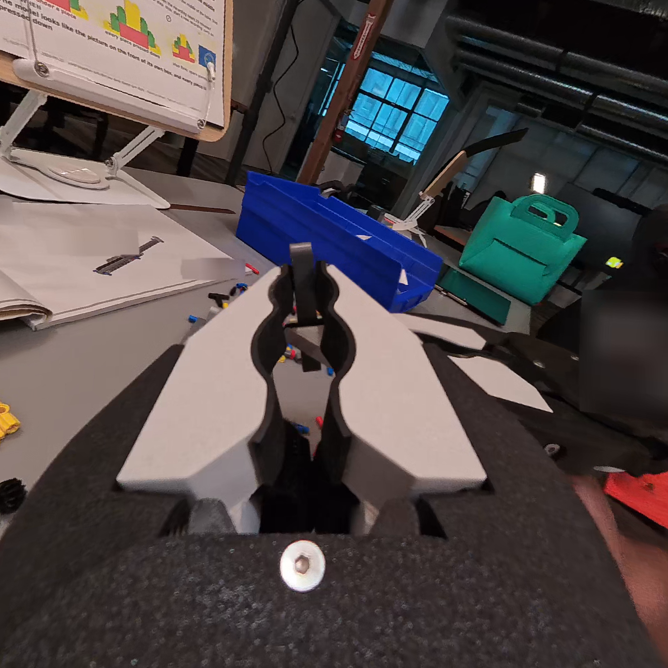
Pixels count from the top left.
Relative to the camera, the blue bin at [335, 239] sits at a depth of 480 mm.
The spot at [468, 297] lies at roughly 952 mm from the camera.
When the black lego beam at [301, 259] and the spot at [71, 431] are compared by camera distance, the farther is the spot at [71, 431].
From where the picture was taken, the spot at [502, 16] is about 4511 mm away.
Looking through the camera, the spot at [170, 433] is about 72 mm away.
The estimated depth of the spot at [217, 443] from the camera is 70 mm.
